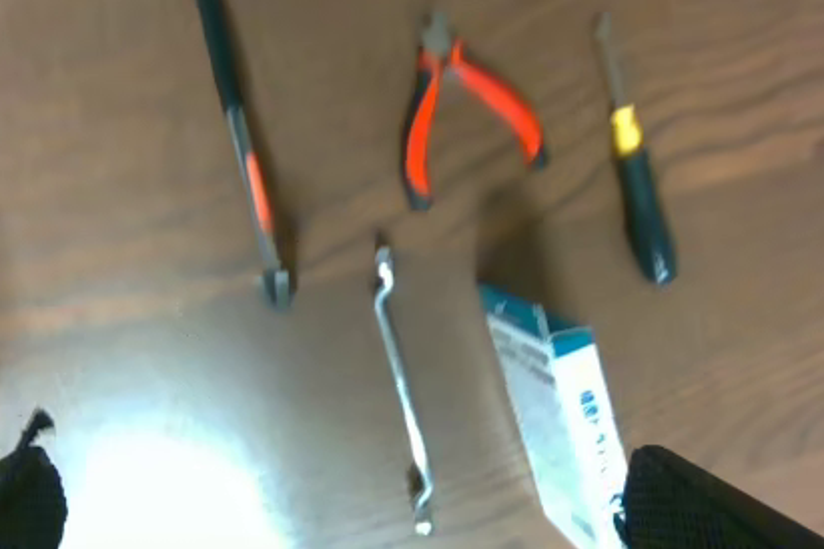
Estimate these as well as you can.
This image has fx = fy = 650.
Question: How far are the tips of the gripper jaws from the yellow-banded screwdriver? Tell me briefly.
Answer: Around 31.3 cm to the yellow-banded screwdriver.

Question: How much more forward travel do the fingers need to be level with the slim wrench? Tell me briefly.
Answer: 21.7 cm from the fingertips.

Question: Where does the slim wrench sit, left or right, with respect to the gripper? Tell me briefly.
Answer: Right, that's it.

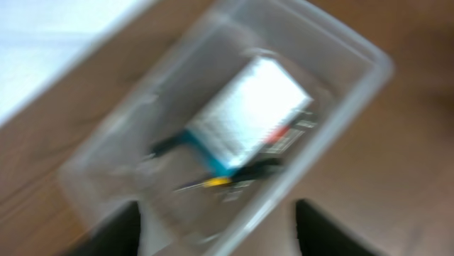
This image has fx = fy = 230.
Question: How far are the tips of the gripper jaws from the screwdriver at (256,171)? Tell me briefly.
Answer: Around 22.9 cm to the screwdriver at (256,171).

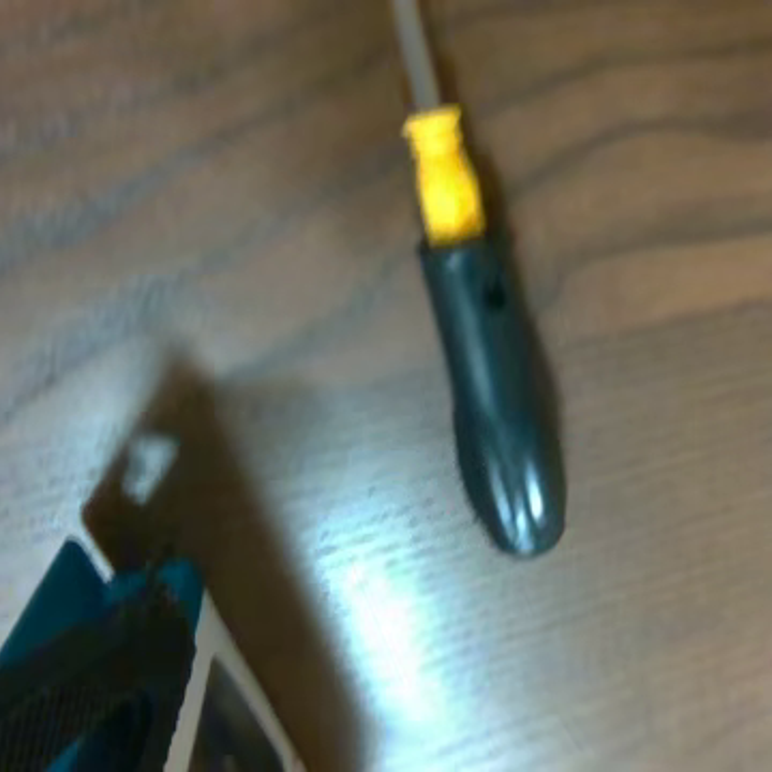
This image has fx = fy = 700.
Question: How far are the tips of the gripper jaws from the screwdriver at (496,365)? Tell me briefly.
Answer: Around 6.1 cm to the screwdriver.

